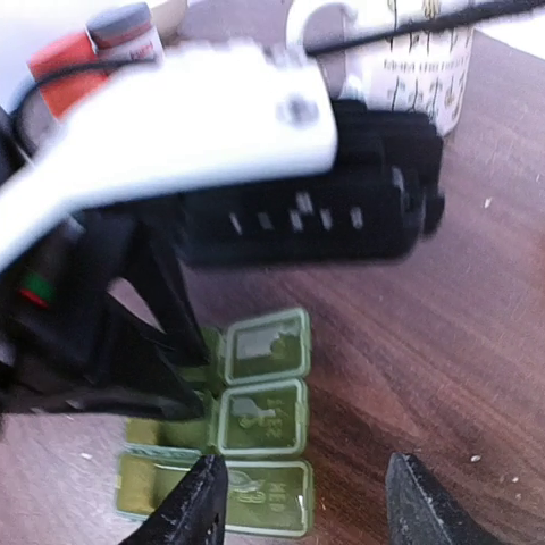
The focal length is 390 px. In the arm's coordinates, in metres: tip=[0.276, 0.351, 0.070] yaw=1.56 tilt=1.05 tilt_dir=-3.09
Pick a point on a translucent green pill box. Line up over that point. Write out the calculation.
Translucent green pill box: pixel (269, 493)
Spot straight below the gripper: (323, 489)
Offset right in the image ≈ -0.018 m
Offset up in the image ≈ -0.002 m
Image right, in the arm's axes = (cos(yaw), sin(yaw)) = (cos(1.56), sin(1.56)) = (0.011, 1.000)
Image up, in the arm's axes = (-sin(yaw), cos(yaw)) = (-1.000, 0.011)
Move = offset right × image right + offset up × image up = -0.018 × (0.011, 1.000) + (-0.002) × (-1.000, 0.011) = (0.002, -0.018) m
Target = tip + move = (0.276, 0.351) + (0.002, -0.018) = (0.278, 0.333) m
Distance to move = √(0.002² + (-0.018)²) = 0.018 m
Already lined up (within 0.02 m)? 0.018 < 0.02, so yes
